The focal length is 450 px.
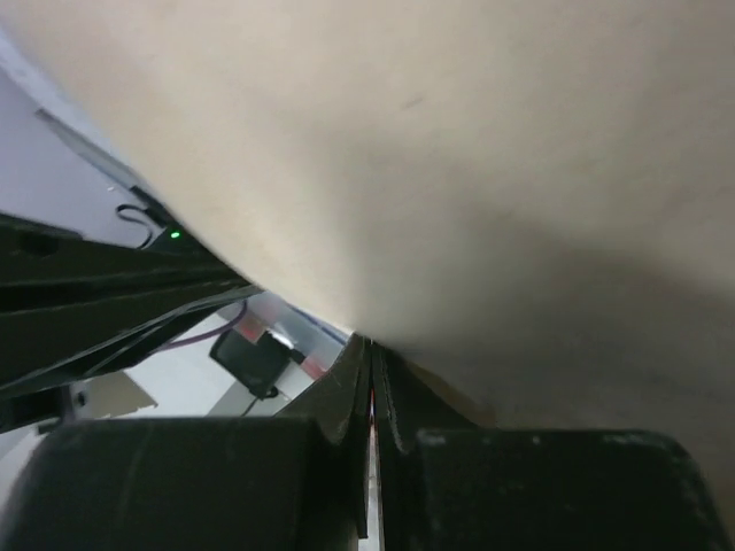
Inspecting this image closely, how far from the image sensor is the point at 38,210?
2.141 ft

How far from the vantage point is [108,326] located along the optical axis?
0.14m

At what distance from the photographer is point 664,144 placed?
61 millimetres

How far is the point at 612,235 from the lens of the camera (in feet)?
0.24

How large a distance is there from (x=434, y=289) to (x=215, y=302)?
10.1 centimetres

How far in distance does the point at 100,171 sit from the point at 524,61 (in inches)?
27.94

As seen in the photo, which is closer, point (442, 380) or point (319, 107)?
point (319, 107)

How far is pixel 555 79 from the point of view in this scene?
0.203 feet

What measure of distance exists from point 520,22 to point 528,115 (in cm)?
1.3

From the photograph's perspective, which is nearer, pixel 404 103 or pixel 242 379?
pixel 404 103

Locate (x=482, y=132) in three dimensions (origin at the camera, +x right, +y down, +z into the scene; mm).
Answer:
(17, -24, 71)

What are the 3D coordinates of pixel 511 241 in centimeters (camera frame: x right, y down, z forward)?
(2.4, -0.7, 8.2)

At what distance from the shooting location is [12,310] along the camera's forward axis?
0.12 meters

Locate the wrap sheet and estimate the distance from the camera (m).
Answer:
[482,149], 0.073 m

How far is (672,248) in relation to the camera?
0.07 metres

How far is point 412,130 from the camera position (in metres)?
0.08

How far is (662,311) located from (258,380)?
2636 millimetres

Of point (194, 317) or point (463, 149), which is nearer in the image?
point (463, 149)
